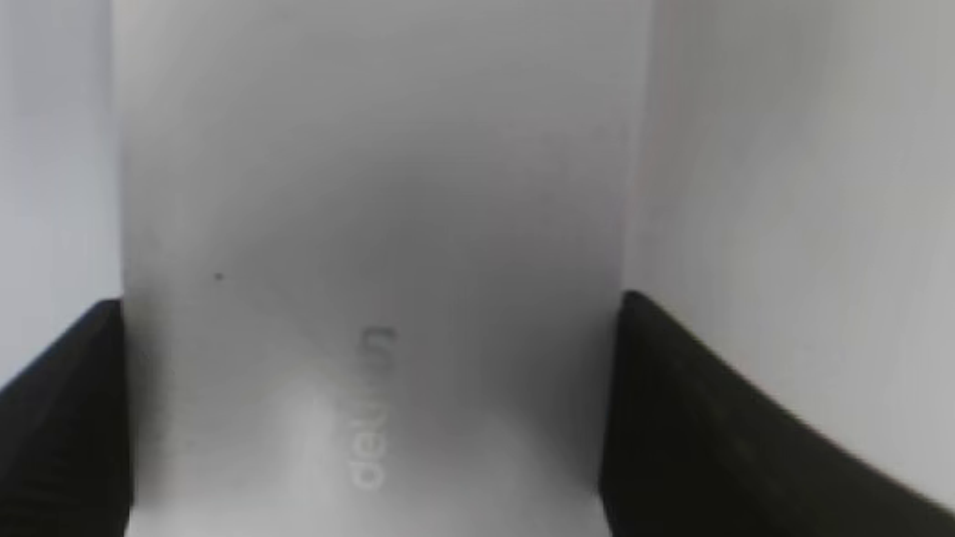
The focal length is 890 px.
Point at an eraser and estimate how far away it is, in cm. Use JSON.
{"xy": [372, 128], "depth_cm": 10.2}
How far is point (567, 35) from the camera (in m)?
0.10
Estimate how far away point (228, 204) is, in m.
0.10
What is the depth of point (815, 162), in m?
0.18
